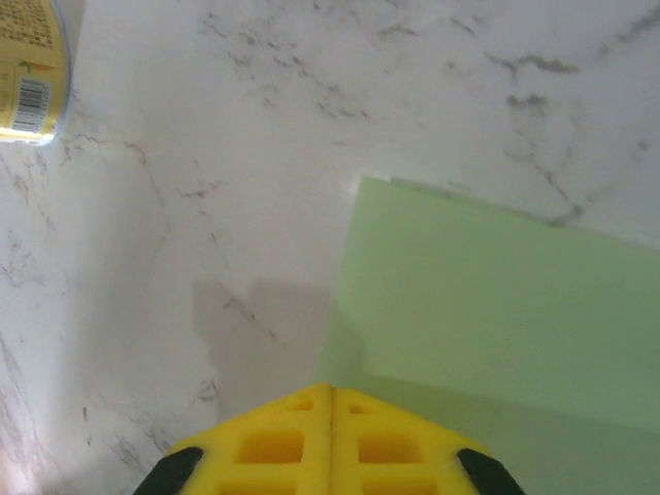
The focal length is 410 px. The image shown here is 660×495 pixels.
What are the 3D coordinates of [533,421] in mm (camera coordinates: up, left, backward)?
(-34, -41, -81)

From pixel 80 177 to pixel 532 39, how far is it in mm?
195

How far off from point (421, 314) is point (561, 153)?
0.143 feet

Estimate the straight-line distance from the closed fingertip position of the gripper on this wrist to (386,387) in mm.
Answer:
16

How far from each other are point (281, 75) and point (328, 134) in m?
0.02

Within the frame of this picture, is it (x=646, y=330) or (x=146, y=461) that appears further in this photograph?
(x=146, y=461)

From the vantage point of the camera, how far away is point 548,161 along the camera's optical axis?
0.248 ft

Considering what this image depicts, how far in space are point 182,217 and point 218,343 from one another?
4.7 cm

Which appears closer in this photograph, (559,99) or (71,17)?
(559,99)

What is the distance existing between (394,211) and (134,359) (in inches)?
5.61

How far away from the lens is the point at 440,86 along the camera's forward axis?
0.09 m

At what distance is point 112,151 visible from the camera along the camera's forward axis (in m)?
0.17

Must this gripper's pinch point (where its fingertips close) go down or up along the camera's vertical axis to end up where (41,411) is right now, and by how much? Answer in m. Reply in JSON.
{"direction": "down", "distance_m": 0.067}

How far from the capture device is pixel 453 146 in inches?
3.38

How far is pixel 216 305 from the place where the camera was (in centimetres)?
13.9

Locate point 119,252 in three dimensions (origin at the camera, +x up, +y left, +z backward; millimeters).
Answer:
(-1, 92, -177)

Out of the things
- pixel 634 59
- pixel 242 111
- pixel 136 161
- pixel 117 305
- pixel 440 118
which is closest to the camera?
pixel 634 59

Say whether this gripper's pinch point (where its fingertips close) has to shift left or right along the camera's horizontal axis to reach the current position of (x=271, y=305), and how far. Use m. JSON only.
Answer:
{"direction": "left", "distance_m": 0.018}

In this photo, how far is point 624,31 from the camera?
6.7 centimetres

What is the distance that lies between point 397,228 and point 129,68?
131 mm

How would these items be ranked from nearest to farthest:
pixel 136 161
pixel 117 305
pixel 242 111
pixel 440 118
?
pixel 440 118, pixel 242 111, pixel 136 161, pixel 117 305

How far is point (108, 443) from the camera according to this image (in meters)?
0.20

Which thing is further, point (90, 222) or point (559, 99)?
point (90, 222)

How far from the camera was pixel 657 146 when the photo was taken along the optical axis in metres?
0.07

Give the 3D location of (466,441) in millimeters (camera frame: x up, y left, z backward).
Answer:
(-31, -22, -66)

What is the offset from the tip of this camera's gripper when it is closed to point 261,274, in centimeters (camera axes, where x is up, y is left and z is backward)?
(2.9, 2.2, -3.1)

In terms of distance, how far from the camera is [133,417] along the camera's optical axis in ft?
0.60
